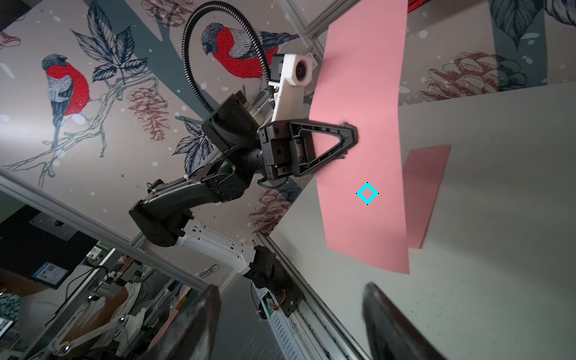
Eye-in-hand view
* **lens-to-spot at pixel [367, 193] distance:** 21 centimeters
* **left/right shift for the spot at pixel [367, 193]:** 8 centimeters right
